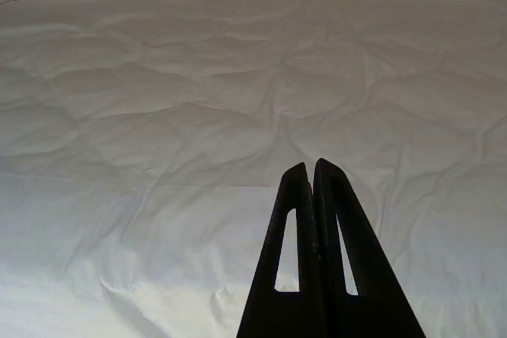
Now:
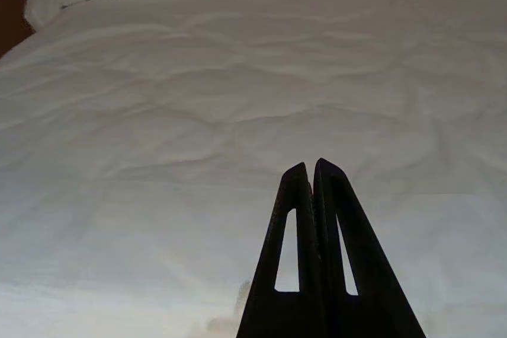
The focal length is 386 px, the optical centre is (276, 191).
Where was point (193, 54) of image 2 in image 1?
[90, 53]
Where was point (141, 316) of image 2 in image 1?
out of view
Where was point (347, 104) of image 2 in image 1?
[210, 101]
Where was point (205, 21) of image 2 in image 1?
[117, 21]
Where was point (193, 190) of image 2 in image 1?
[27, 180]
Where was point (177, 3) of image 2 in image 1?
[99, 4]
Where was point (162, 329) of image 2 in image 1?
out of view
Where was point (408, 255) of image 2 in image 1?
[195, 243]
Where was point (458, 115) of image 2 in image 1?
[309, 114]
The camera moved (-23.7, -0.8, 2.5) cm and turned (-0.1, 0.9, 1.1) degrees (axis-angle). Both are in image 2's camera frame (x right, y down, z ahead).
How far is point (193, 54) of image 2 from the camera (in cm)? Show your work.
In image 1: (90, 53)
Lens distortion: small
Without the rotation = (90, 53) rotated by (0.1, -0.9, -1.1) degrees = (80, 55)
Parallax in x = 80 - 193 = -113 px
Pixels from centre = 80 - 276 = -196 px
Depth = (focal length × move right - pixels from centre × move ahead) / parallax = (386 × (-23.7) - (-196) × 2.5) / (-113) = (-9148.2 - (-490)) / (-113) = -8658.2 / (-113) = 76.6 cm
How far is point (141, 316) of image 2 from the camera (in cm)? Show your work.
In image 1: out of view, so can't triangulate
Depth by eye ≈ 39.4 cm
